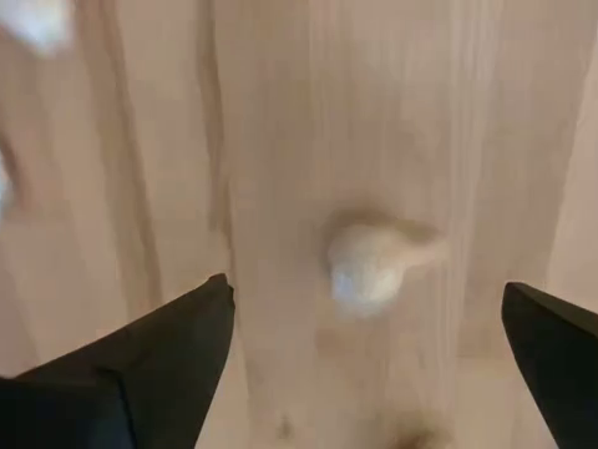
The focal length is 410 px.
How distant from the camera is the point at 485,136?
0.668 ft

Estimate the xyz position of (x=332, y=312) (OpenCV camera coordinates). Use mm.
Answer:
(21, 55, 251)

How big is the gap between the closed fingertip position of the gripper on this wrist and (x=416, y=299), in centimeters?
14.6

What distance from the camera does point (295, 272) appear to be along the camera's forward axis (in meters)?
0.24

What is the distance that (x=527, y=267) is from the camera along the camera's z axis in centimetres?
22.7

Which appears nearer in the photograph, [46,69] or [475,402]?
[46,69]

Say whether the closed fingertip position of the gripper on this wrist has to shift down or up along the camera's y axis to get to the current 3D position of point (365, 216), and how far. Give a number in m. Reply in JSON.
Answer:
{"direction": "up", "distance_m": 0.024}

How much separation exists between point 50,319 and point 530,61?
1.043ft

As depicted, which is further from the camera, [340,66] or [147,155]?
[147,155]

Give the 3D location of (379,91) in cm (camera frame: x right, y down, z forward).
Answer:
(4.1, -6.7, 20.2)

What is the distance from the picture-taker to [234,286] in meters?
0.25

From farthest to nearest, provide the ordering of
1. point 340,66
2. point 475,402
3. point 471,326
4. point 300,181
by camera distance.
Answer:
point 475,402 > point 471,326 > point 300,181 > point 340,66

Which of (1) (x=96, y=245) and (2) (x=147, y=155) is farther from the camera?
(1) (x=96, y=245)

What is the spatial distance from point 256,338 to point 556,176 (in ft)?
0.66

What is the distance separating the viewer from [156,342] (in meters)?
0.07

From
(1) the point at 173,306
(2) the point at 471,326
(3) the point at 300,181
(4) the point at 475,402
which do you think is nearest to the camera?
(1) the point at 173,306

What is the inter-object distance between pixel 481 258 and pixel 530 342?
0.485 ft

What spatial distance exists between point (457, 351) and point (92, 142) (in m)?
0.25

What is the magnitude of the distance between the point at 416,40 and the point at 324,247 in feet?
0.39

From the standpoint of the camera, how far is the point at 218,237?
240 mm

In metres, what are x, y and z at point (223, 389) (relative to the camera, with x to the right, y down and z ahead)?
(-0.051, 0.113, 0.281)

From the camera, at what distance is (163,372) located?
7.1 cm

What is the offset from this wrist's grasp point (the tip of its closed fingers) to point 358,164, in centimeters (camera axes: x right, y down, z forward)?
(1.1, -5.2, 10.9)

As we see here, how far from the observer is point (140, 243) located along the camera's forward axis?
247mm

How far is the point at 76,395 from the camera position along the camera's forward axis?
0.05 meters

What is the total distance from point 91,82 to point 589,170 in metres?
0.27

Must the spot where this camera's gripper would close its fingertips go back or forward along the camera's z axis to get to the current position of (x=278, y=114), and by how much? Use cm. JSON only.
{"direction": "forward", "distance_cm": 10.4}
